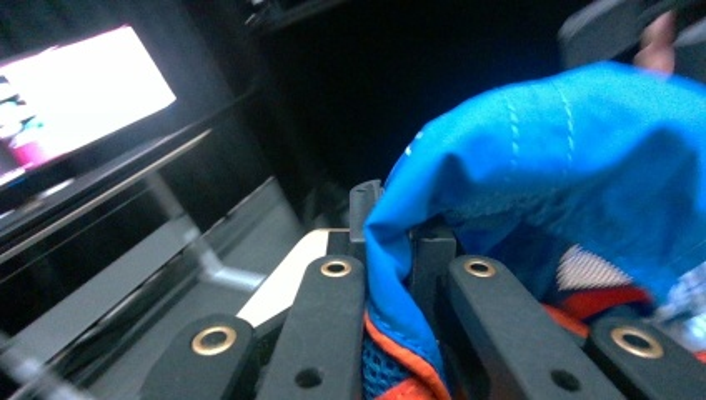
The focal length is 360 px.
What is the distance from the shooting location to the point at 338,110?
4.564ft

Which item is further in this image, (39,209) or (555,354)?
(39,209)

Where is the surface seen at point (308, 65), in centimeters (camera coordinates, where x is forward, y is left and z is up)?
(134.6, 16.5, 50.2)

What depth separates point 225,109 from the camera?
1304 millimetres

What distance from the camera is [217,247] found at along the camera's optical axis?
86.45 inches

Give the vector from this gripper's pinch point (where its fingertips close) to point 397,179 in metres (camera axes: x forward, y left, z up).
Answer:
(-0.031, 0.000, 0.012)

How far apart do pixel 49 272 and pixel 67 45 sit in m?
0.96

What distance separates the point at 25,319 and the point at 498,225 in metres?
2.04

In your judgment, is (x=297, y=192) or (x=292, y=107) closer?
(x=292, y=107)

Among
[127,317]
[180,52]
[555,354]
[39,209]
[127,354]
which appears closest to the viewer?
[555,354]

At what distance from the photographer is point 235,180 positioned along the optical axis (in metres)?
2.55

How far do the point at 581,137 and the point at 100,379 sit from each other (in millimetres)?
1999

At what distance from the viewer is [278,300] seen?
0.57m

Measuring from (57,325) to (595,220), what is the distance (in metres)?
1.83

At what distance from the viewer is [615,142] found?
79 mm

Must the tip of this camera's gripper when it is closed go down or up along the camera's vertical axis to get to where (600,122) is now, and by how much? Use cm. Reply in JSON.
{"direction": "up", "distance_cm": 2.5}

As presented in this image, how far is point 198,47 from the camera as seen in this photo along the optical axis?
219.3 centimetres

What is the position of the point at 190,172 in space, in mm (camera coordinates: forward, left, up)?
(2285, 1030, 177)

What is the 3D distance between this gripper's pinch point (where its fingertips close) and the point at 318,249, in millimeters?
555

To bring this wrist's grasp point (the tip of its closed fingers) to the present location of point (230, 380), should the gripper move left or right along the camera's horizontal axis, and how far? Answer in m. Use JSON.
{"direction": "left", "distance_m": 0.026}

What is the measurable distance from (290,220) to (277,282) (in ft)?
5.06

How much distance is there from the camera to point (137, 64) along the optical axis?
4.985 feet

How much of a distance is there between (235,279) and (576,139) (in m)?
1.86

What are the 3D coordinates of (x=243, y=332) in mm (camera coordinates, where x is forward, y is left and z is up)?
(59, 18, -21)

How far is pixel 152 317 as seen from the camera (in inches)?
71.00

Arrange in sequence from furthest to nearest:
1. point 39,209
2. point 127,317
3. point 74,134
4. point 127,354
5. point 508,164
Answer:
1. point 127,317
2. point 127,354
3. point 74,134
4. point 39,209
5. point 508,164
